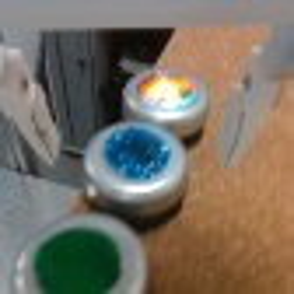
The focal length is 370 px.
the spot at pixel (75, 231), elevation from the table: 0.040 meters
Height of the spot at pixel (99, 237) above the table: 0.040 meters
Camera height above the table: 0.211 meters
